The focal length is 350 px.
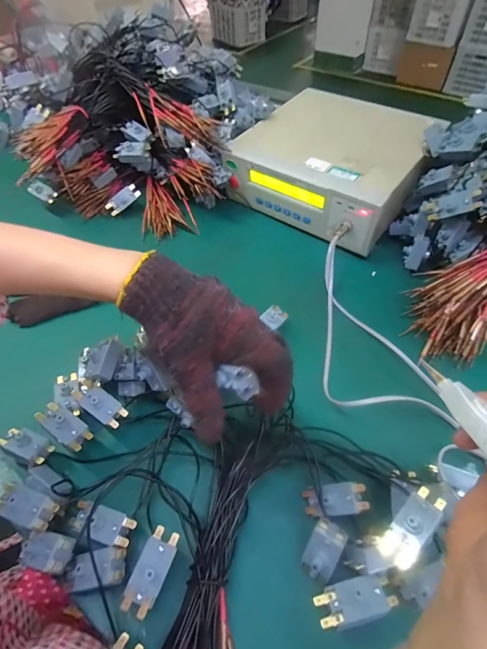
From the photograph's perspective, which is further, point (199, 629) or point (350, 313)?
point (350, 313)

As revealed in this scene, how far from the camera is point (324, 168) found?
562 millimetres

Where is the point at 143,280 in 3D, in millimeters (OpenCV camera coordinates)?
(-72, -31, 254)

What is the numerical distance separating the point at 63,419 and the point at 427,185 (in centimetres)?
59.4

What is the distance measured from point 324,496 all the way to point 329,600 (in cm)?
8.0

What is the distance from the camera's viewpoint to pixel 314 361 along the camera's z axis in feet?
1.676

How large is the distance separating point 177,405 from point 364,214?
15.40 inches

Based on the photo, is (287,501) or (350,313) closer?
(287,501)

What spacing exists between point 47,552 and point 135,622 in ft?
0.324

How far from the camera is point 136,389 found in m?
0.416

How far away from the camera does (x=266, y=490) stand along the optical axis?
375mm

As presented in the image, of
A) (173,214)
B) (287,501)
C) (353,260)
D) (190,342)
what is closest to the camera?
(190,342)

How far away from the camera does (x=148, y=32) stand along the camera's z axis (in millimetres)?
722

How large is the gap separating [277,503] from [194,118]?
1.896 ft

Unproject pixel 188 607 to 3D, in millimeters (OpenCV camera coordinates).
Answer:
(-47, 241, 300)

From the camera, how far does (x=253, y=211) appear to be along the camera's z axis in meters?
0.662

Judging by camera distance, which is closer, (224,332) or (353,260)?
(224,332)

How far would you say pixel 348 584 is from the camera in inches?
12.00

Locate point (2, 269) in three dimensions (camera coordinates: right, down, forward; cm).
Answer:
(-17.1, -3.9, 25.0)

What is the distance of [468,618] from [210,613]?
22.3 cm

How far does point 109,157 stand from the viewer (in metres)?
0.654

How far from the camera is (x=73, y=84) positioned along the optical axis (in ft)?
2.109

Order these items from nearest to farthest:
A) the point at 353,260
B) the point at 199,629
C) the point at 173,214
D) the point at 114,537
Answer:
the point at 199,629 → the point at 114,537 → the point at 353,260 → the point at 173,214
